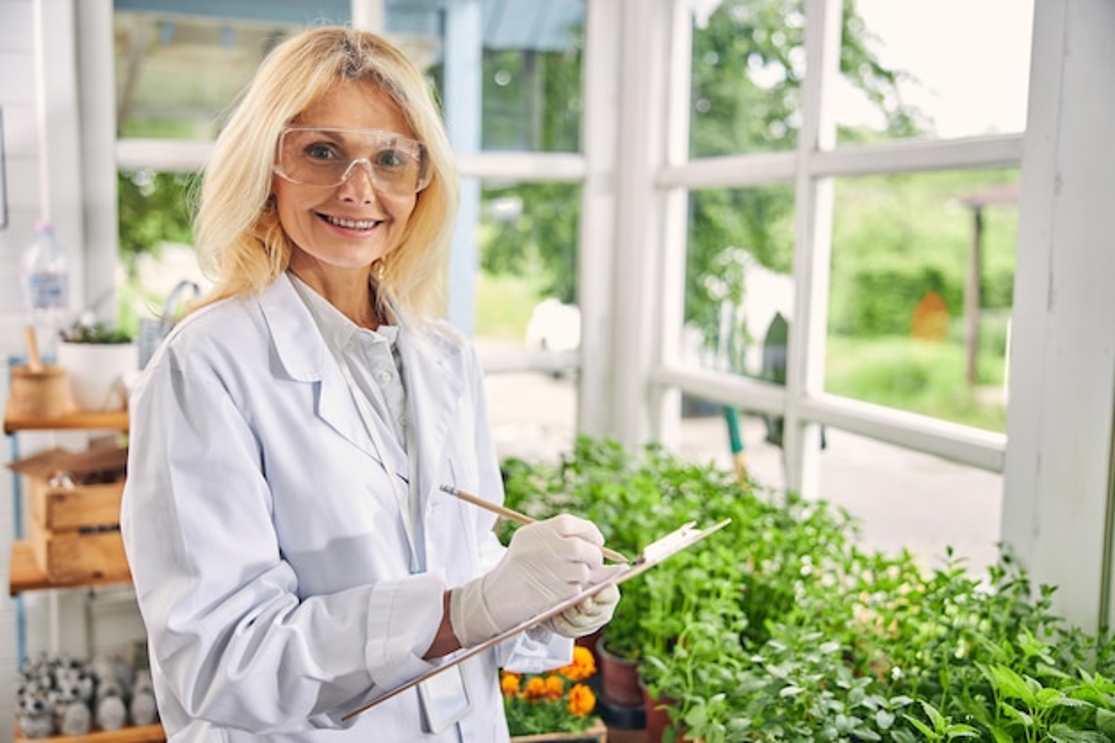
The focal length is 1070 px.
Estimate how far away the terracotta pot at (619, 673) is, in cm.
207.4
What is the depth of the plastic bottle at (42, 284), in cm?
234.8
